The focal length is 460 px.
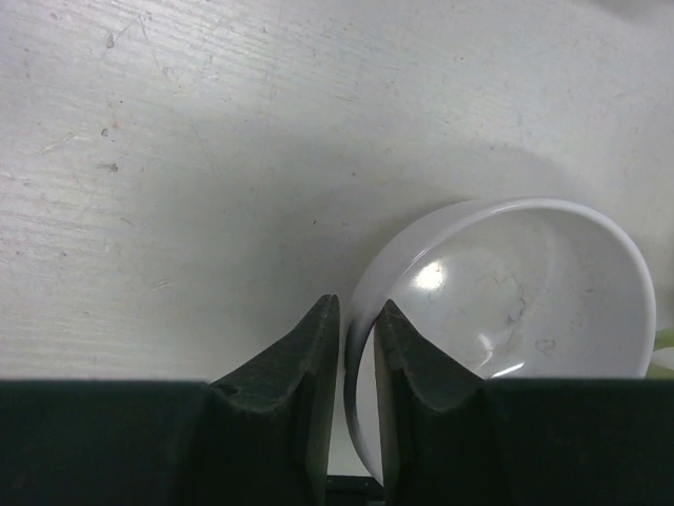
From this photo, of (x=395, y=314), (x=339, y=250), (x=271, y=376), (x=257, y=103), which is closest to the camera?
(x=271, y=376)

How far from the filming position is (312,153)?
162 millimetres

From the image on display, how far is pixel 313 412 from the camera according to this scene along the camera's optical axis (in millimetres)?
76

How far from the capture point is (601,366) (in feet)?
0.552

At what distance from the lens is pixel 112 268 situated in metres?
0.158

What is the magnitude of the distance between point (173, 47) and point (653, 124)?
0.633 ft

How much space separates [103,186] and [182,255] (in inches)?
1.30

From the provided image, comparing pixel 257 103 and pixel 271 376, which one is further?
pixel 257 103

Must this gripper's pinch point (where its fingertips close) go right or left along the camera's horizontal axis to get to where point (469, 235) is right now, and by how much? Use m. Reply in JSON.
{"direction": "right", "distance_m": 0.044}

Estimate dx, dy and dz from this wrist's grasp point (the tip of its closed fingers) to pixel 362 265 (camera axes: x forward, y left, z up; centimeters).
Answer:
(2.9, -0.4, 1.3)

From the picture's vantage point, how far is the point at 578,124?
0.592 feet

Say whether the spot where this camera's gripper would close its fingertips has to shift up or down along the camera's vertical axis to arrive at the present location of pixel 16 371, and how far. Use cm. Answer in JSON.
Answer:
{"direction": "down", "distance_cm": 2.3}

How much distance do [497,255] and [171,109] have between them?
0.128 metres

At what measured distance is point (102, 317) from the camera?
16.3 centimetres

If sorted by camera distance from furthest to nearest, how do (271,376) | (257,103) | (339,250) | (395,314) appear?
(339,250), (257,103), (395,314), (271,376)

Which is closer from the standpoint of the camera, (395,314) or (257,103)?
(395,314)

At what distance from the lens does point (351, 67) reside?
156 millimetres

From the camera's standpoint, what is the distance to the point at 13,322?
0.515ft

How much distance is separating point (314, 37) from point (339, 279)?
86mm

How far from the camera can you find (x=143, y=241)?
15.8 cm

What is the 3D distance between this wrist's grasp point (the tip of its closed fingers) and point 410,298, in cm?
3.4

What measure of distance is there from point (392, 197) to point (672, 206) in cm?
13.9

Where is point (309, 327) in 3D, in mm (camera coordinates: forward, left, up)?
(113, 7, -18)

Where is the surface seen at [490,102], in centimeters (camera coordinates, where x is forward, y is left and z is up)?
(17.0, -5.8, 5.7)

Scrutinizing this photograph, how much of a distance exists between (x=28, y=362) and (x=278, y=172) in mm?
108

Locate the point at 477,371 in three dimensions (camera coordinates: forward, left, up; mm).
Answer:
(193, -60, -51)

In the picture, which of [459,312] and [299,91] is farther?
[459,312]
